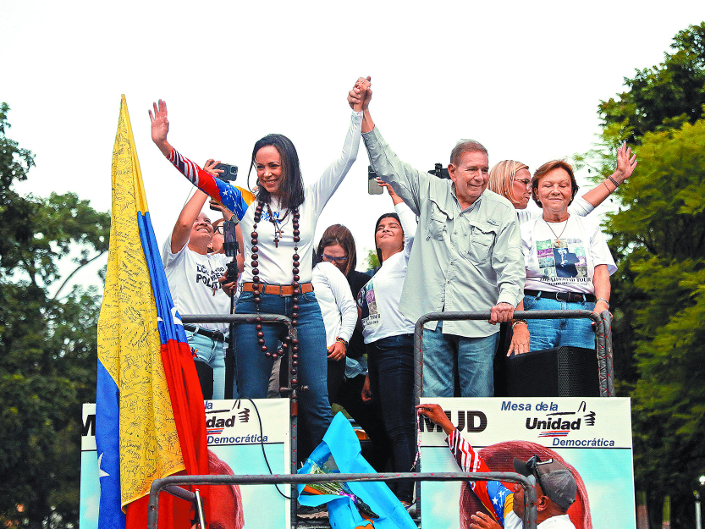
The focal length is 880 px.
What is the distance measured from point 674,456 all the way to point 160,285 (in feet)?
64.8

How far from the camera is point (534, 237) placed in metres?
6.25

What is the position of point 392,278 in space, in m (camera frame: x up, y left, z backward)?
(-0.11, -0.32, -7.11)

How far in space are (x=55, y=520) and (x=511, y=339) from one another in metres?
39.8

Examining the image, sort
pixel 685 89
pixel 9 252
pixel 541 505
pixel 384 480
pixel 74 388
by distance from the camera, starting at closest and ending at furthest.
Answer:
1. pixel 384 480
2. pixel 541 505
3. pixel 9 252
4. pixel 685 89
5. pixel 74 388

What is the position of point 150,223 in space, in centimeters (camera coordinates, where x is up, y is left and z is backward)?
(20, 99, -434)

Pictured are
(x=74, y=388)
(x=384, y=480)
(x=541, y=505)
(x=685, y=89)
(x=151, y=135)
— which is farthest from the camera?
(x=74, y=388)

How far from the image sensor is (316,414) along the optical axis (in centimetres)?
554

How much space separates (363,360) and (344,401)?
55 centimetres

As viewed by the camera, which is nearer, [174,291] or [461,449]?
[461,449]

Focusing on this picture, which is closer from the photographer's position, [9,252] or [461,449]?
[461,449]

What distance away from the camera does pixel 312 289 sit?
227 inches

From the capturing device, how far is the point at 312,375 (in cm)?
551

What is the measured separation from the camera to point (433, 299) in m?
5.54

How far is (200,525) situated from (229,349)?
240cm

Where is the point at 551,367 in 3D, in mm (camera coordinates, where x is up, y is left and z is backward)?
(-610, -1175, -5191)

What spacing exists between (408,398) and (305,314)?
1073 mm

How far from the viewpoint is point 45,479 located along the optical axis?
33.0 m

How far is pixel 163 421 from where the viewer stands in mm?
3996

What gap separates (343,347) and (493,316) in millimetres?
2186

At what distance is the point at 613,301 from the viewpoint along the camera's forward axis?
23.7 meters

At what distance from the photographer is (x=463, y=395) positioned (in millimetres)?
5313

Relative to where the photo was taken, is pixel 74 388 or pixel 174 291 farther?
pixel 74 388
